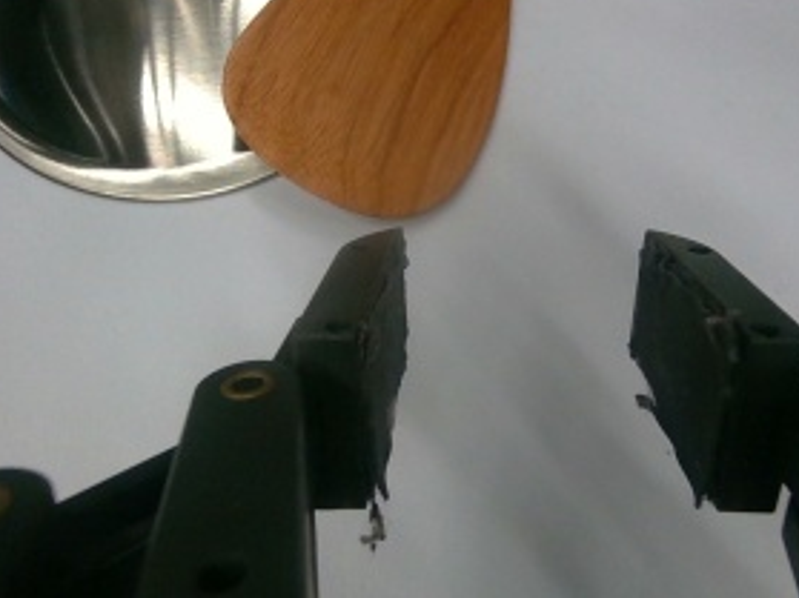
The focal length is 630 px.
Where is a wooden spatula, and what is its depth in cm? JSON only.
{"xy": [365, 58], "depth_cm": 18.7}
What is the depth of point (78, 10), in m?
0.197
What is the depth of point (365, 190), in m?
0.177
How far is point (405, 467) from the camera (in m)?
0.165
